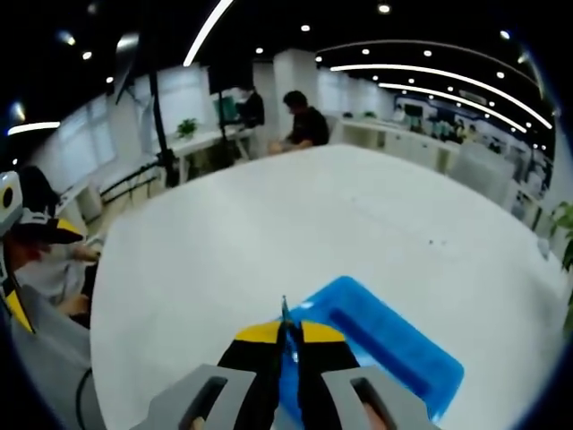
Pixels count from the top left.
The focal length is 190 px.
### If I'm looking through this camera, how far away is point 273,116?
144.0 inches

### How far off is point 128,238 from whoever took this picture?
13.6 inches

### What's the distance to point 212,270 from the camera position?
10.6 inches

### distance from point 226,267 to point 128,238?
12.3 inches

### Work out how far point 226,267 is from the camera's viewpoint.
10.7 inches

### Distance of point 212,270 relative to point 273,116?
166.0 inches

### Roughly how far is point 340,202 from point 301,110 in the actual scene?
60.9 inches

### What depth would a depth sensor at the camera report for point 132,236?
13.9 inches

